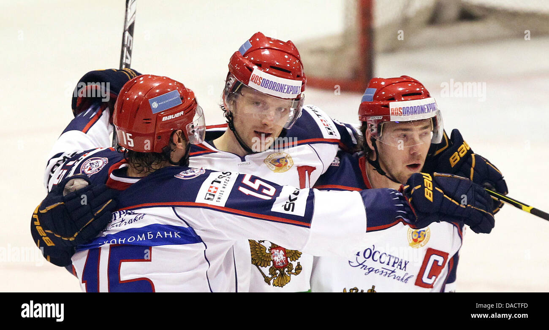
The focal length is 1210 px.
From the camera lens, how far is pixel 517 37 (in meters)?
14.4

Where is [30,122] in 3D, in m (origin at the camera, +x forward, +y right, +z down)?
(10.97, -2.21, -0.39)

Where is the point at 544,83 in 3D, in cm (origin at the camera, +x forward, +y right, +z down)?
(1221, 272, -82)

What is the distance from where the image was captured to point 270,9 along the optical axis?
562 inches

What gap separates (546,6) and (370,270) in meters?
9.53

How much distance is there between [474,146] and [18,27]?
6.53 metres

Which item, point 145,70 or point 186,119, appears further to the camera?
point 145,70

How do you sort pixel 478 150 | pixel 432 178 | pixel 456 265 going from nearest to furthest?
pixel 432 178
pixel 456 265
pixel 478 150

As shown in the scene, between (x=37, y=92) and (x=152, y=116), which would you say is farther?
(x=37, y=92)

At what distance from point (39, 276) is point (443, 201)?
12.0 ft

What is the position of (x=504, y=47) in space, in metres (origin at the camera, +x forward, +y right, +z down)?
(13.95, 2.65, -1.35)

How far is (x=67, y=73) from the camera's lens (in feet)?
41.4

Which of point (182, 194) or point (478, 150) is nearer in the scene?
point (182, 194)

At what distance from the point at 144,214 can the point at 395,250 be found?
1436 mm

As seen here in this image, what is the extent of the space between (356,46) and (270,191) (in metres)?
8.29

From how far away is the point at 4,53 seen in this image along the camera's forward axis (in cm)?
1329

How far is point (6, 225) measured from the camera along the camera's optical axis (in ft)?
26.5

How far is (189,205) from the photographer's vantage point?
13.9 feet

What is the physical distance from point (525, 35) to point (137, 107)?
10613 mm

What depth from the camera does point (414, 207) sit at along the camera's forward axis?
4.20 m

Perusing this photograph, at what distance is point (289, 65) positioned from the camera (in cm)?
501

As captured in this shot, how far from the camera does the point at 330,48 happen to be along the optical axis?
511 inches

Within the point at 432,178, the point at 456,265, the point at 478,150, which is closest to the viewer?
the point at 432,178
